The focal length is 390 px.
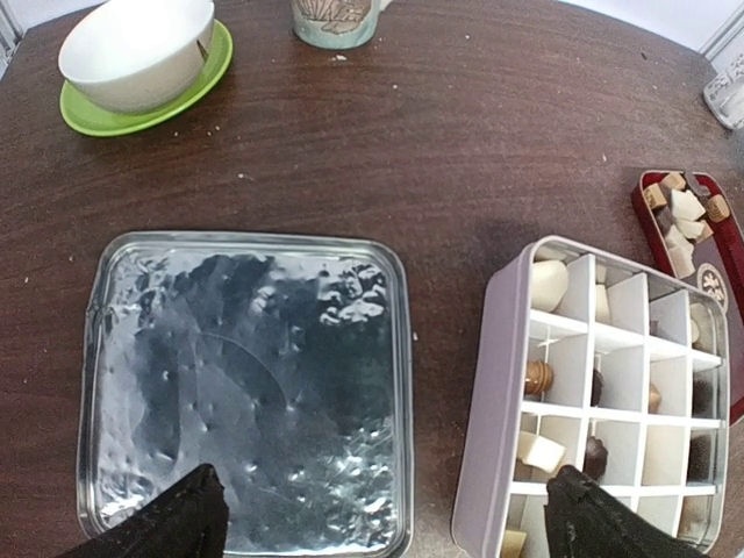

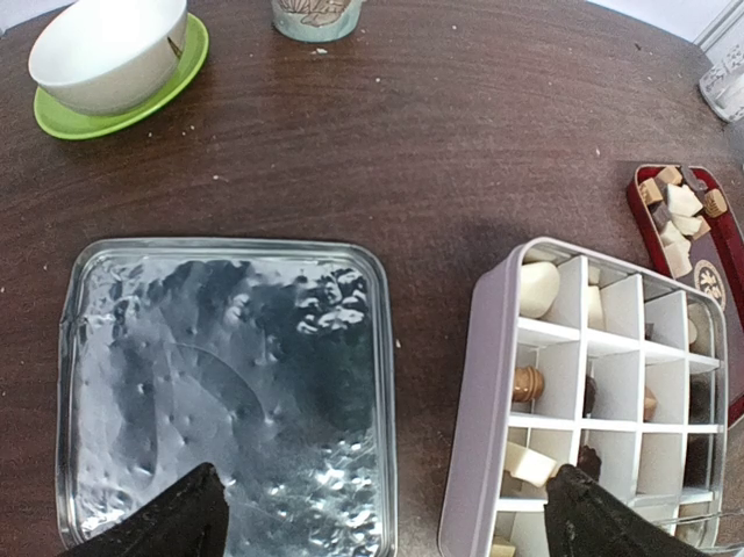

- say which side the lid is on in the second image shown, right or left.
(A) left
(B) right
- A
